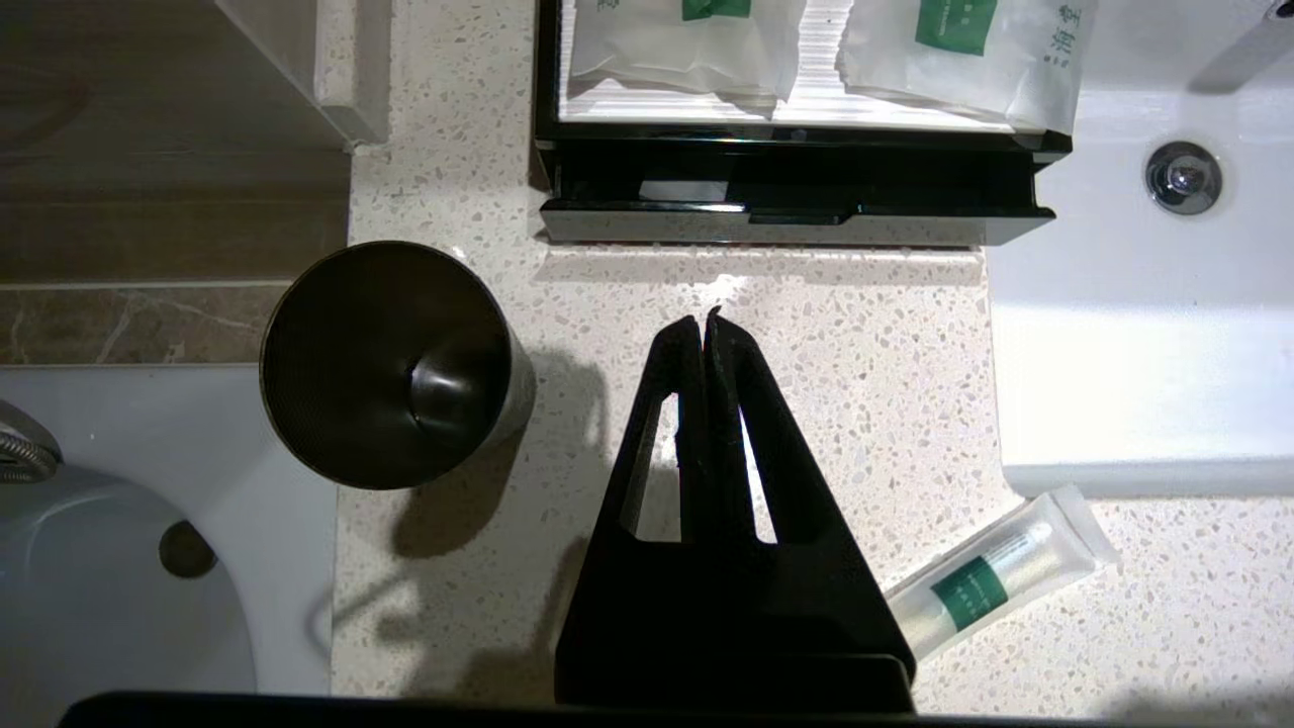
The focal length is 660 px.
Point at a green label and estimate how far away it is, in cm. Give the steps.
Location: (967, 589)
Edge pixels: (946, 608), (996, 575)
Span in pixels = √((996 − 946)² + (608 − 575)²) = 60 px
Real span ≈ 2.8 cm
Distance from the camera = focal length × real span / span in pixels = 660 × 2.8 / 60 = 30.8 cm
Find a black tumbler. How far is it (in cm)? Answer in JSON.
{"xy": [397, 377], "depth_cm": 29.4}
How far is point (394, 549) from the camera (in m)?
0.305
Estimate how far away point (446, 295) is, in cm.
26.1
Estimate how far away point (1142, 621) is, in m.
0.308
